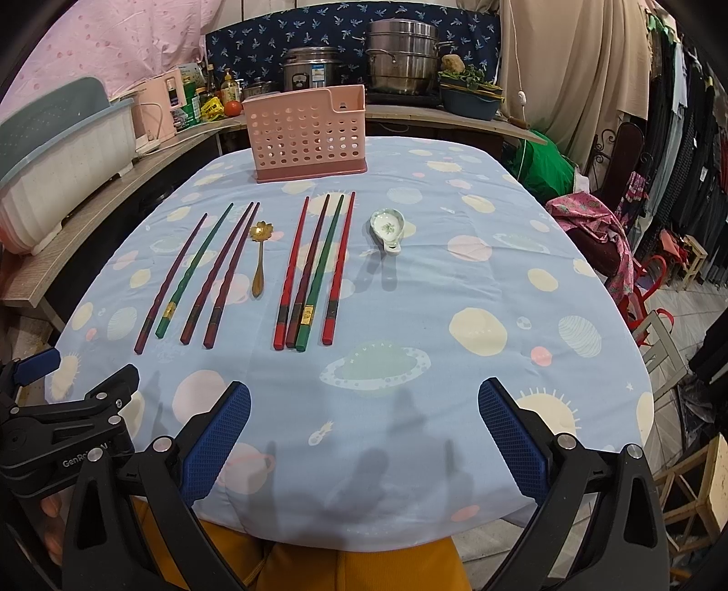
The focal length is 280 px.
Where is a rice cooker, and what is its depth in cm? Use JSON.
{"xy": [310, 73], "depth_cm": 79.8}
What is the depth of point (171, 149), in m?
0.486
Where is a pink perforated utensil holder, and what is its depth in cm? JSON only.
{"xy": [310, 134], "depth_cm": 36.3}
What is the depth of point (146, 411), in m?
0.160
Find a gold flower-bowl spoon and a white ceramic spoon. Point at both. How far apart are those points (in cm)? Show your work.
Gold flower-bowl spoon: pixel (260, 255), depth ≈ 28.0 cm
White ceramic spoon: pixel (387, 227), depth ≈ 30.2 cm
Gap in the image plane ≈ 13.9 cm
Depth gap = 30.2 - 28.0 = 2.2 cm
Distance = √(gap in the image plane² + depth gap²) = √(13.9² + 2.2²) = 14.1 cm
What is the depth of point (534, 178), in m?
0.883
